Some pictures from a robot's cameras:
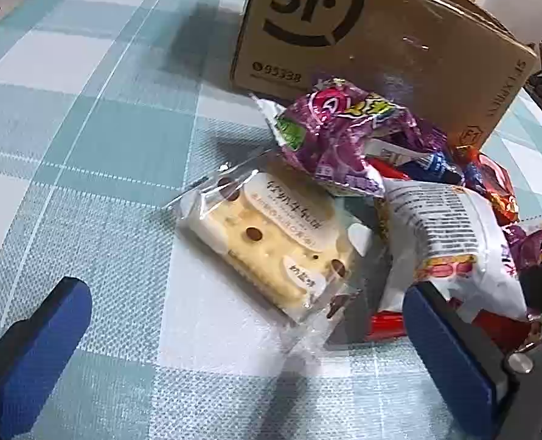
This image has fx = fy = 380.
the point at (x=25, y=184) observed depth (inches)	6.0
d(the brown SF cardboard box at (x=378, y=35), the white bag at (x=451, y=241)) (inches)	5.3
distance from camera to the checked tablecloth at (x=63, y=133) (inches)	7.0
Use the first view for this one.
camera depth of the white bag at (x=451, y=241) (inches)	5.5
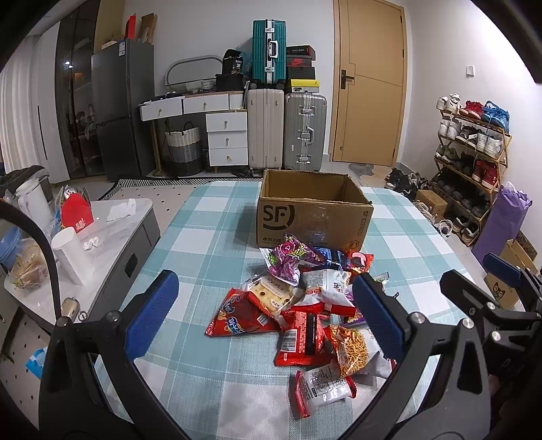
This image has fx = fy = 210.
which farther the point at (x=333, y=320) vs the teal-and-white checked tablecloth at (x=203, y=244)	teal-and-white checked tablecloth at (x=203, y=244)
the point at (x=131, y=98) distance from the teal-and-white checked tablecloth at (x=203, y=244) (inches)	75.3
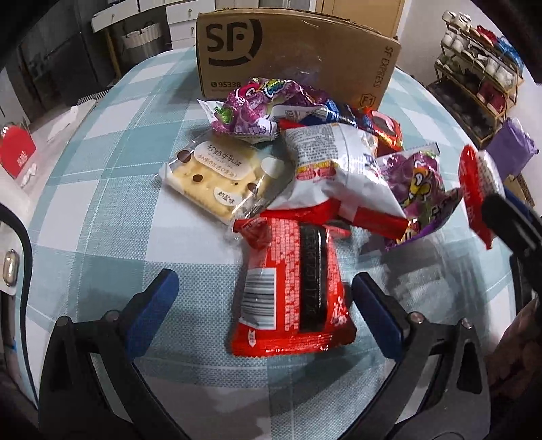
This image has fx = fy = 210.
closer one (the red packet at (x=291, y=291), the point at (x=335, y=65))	red packet at (x=291, y=291)
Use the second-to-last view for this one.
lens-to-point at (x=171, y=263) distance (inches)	14.2
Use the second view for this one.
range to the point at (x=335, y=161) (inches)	94.8
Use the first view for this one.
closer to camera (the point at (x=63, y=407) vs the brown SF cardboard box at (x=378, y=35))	point at (x=63, y=407)
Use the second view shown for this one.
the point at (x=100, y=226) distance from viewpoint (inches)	23.4
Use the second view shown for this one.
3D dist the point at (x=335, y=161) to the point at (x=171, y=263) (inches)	94.9
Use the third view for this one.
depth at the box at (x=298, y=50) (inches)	6.0
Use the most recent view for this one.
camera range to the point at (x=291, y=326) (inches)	3.4
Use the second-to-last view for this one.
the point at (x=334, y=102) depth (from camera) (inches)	80.1
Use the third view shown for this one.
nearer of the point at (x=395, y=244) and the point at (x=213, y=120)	point at (x=395, y=244)
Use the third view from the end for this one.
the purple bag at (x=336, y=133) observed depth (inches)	6.9
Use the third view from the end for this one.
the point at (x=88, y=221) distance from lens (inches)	6.1
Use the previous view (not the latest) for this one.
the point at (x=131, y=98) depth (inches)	56.6
